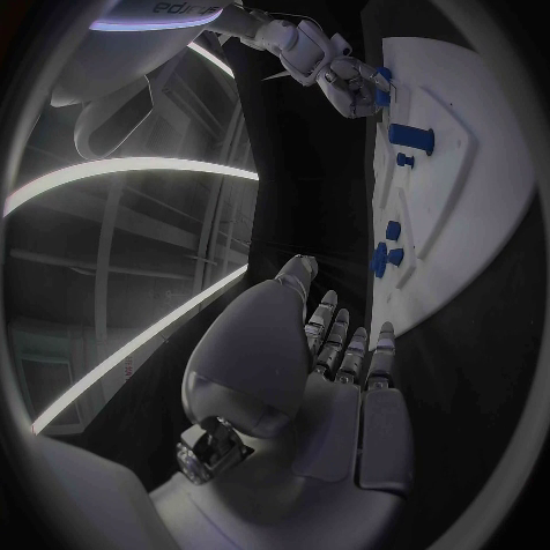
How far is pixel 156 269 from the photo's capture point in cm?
193.2

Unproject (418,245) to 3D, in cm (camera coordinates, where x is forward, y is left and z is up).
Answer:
(10.8, -13.1, 2.2)

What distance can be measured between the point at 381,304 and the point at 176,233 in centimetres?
253.5

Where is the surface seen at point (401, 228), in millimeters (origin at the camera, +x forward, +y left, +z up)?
(148, -148, 44)

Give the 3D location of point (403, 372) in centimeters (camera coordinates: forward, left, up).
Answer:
(11.5, -12.8, -7.8)

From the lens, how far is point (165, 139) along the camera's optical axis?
176.3 centimetres

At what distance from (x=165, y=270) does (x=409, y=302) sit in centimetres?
264.9

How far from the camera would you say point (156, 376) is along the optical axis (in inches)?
26.00

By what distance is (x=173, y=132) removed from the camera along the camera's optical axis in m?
1.841

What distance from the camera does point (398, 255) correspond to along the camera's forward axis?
0.144m

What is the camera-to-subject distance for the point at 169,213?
6.445 ft

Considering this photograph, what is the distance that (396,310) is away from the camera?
0.158m

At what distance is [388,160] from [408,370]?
23.4 cm

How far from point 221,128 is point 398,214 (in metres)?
3.580

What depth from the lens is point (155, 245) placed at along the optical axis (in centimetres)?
185.2

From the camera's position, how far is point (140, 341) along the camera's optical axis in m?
1.118

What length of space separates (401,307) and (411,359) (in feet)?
0.178
